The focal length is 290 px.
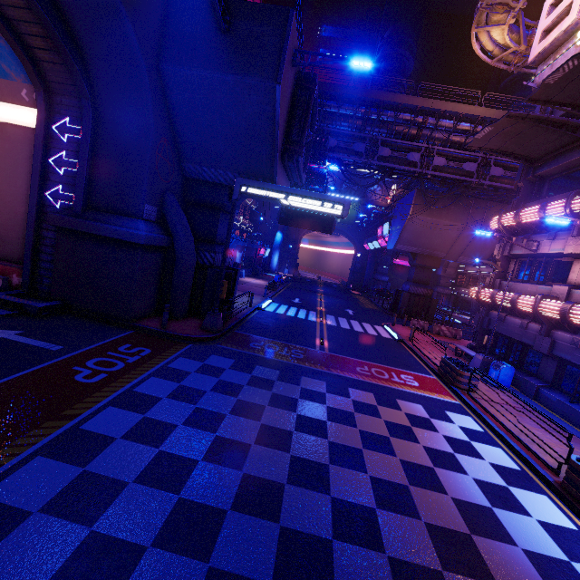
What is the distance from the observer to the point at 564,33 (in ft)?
48.2

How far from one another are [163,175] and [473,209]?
2934 centimetres

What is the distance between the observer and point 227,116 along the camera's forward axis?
12578 mm

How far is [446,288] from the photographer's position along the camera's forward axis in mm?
59188

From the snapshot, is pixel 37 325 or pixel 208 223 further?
pixel 208 223

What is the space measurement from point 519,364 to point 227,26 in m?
21.0

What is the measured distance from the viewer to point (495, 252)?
18.8 m

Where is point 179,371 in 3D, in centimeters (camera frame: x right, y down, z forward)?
(-367, 270, 966)

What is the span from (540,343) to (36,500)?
18368 millimetres

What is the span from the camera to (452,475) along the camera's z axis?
7230 mm

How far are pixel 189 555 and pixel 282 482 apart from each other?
2123mm

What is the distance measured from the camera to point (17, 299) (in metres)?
11.9

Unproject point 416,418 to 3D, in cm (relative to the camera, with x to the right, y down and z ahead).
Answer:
(428, 434, 982)

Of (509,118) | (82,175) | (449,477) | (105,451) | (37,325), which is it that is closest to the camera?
(105,451)

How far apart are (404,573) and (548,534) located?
12.6 feet

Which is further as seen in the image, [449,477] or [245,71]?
[245,71]

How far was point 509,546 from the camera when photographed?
5.50 metres

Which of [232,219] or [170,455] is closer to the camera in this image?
[170,455]

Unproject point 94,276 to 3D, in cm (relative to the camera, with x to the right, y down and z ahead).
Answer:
(-854, -57, 1269)

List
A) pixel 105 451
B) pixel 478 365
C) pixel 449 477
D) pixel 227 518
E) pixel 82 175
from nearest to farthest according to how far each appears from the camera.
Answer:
pixel 227 518
pixel 105 451
pixel 449 477
pixel 82 175
pixel 478 365

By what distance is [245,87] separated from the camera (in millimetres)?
11578

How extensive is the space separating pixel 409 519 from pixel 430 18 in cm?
9977

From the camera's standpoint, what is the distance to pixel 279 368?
11609 millimetres
